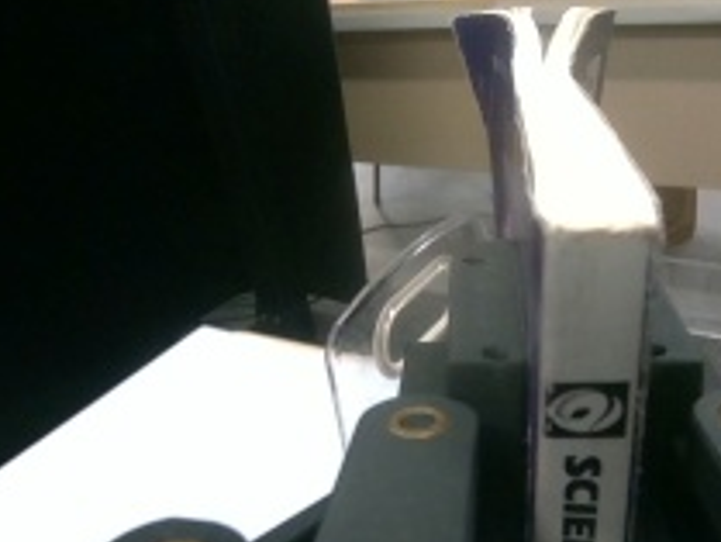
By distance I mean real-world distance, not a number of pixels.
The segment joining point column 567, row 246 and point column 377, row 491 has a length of 2.5 cm.
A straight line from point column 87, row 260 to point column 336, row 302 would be 52.0 cm long.
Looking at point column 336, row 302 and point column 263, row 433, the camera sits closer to point column 263, row 433.
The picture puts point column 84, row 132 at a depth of 141.6 cm.
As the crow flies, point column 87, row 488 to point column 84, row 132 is 104.9 cm.
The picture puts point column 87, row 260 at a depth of 146.7 cm.
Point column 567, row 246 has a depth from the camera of 5.7 cm.
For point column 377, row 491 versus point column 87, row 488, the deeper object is point column 87, row 488.
